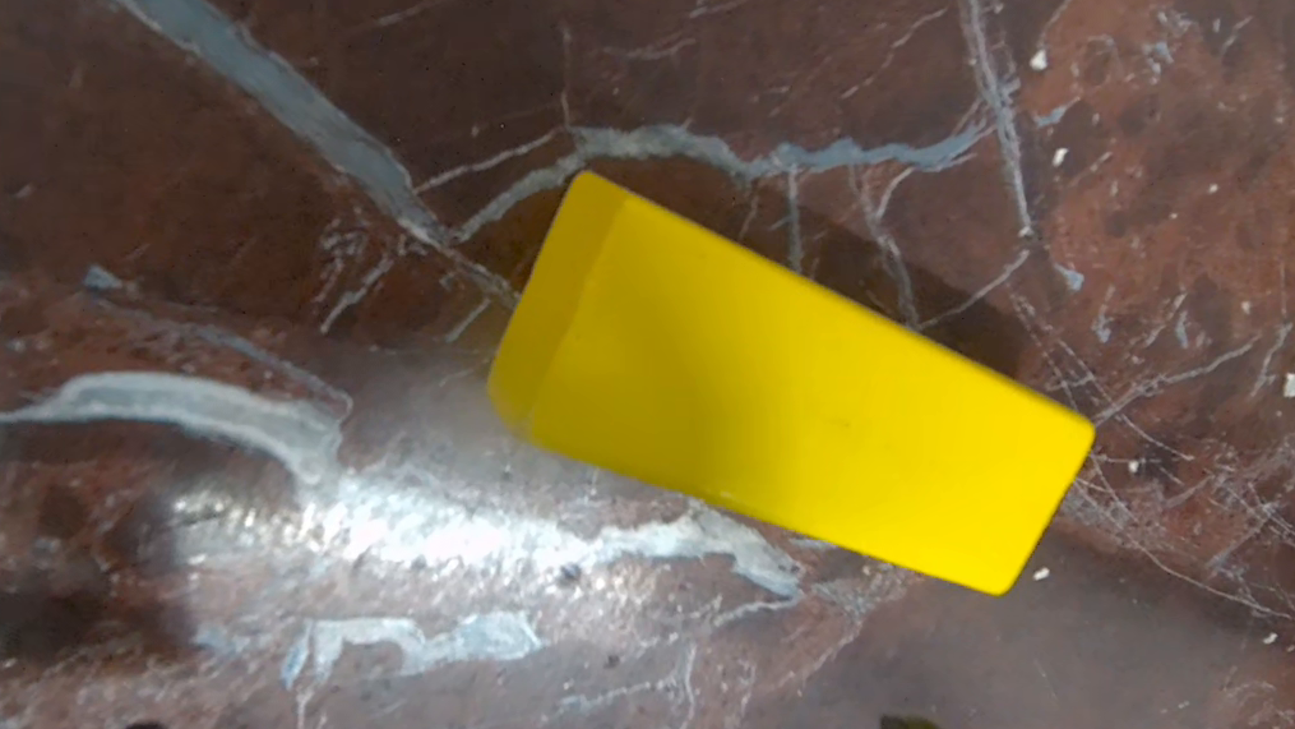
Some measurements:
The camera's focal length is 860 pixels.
What's the minimum gripper opening that fits around the yellow block at <689, 367> (inches)? 1.1
